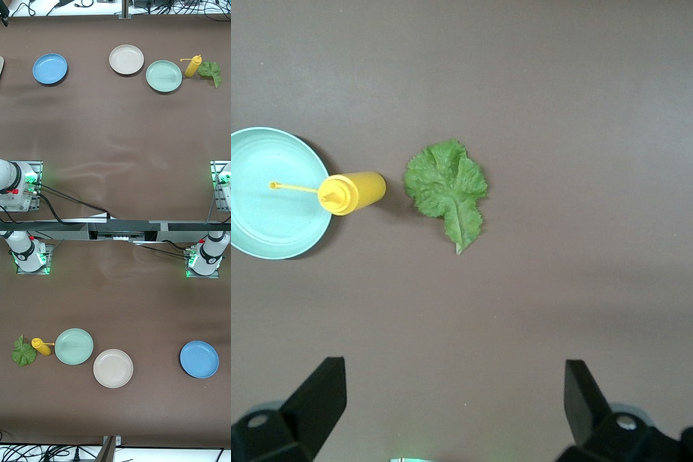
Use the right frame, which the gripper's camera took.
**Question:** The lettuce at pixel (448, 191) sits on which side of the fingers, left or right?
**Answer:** left

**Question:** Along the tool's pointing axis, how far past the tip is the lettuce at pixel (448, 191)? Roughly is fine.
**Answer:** 41 centimeters

